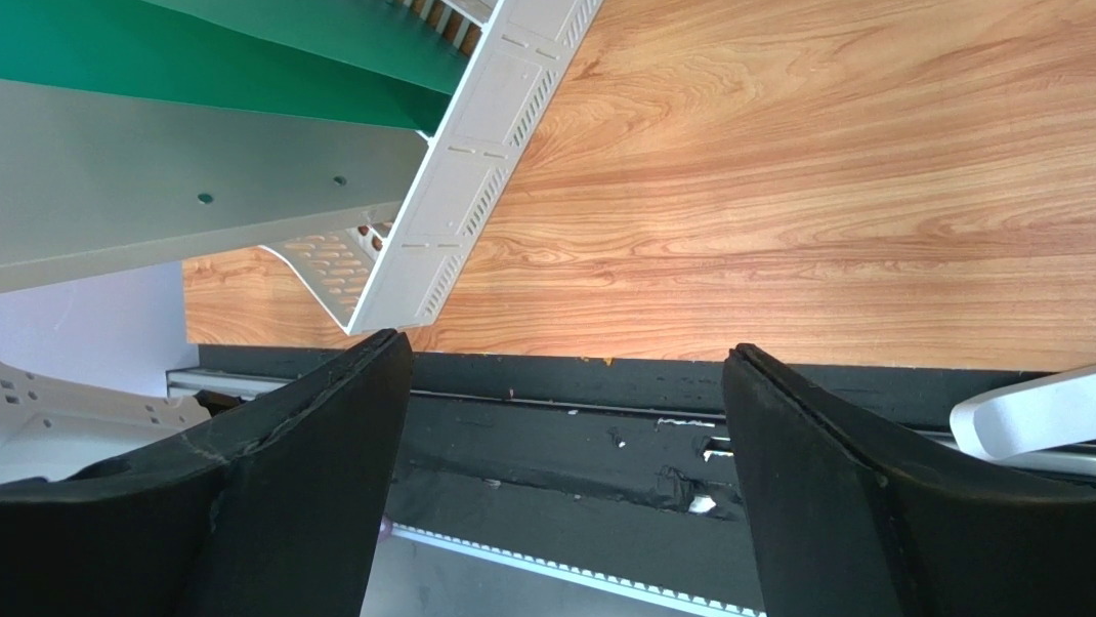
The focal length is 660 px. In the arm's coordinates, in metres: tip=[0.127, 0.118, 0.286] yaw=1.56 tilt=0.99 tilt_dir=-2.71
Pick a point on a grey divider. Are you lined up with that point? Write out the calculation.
Grey divider: pixel (97, 181)
Spot straight below the gripper: (833, 300)
Offset right in the image ~ -0.331 m
Offset up in the image ~ 0.071 m
Image right, in the arm's axes = (cos(yaw), sin(yaw)) = (cos(1.56), sin(1.56)) = (0.011, 1.000)
Image up, in the arm's axes = (-sin(yaw), cos(yaw)) = (-1.000, 0.011)
Move = offset right * image right + offset up * image up = -0.331 * (0.011, 1.000) + 0.071 * (-1.000, 0.011) = (-0.075, -0.330) m
Goal = tip + move = (0.127, 0.118) + (-0.075, -0.330) = (0.052, -0.212) m
Distance to move = sqrt((-0.075)**2 + (-0.330)**2) = 0.338 m
Lined up (within 0.02 m)? 0.338 >= 0.02, so no
